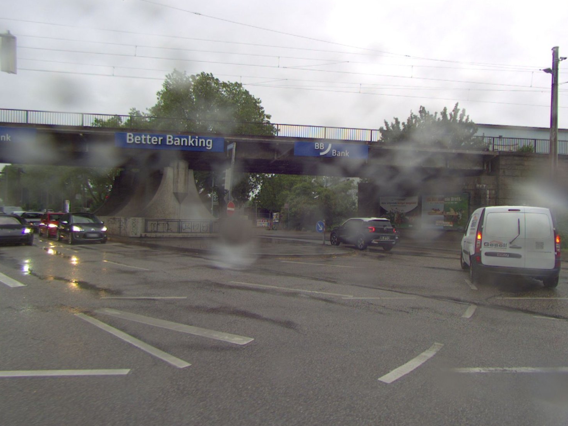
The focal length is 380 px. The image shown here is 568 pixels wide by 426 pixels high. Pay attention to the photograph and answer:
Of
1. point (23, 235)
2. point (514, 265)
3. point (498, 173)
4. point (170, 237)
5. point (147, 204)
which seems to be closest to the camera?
point (514, 265)

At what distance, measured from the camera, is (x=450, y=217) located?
2854 centimetres

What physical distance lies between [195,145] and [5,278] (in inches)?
650

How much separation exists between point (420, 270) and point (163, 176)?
18220mm

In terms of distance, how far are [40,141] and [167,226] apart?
10.9 metres

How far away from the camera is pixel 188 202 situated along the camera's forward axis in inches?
1001

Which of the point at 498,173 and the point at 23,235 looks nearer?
the point at 23,235

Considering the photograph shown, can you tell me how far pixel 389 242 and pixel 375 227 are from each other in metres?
1.53

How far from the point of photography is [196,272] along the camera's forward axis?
9.91 metres

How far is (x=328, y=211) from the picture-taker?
41.9 metres

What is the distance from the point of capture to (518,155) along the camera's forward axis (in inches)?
1068

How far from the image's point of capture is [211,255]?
14.0 meters

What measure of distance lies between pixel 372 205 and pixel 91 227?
905 inches

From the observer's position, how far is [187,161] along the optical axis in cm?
2923

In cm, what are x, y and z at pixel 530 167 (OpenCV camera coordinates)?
(1762, -312, 2726)

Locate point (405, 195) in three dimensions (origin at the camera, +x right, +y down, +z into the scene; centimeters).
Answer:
(997, -138, 3126)

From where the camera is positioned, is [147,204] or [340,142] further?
[340,142]

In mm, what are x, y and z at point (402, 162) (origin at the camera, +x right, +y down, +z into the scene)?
(8417, -3501, 27151)

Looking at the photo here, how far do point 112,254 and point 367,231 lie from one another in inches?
447

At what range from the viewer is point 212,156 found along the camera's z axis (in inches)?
1073

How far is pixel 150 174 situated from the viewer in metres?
28.0

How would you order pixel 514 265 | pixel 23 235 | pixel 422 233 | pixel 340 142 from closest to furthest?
pixel 514 265
pixel 23 235
pixel 340 142
pixel 422 233

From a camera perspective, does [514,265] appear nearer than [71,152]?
Yes
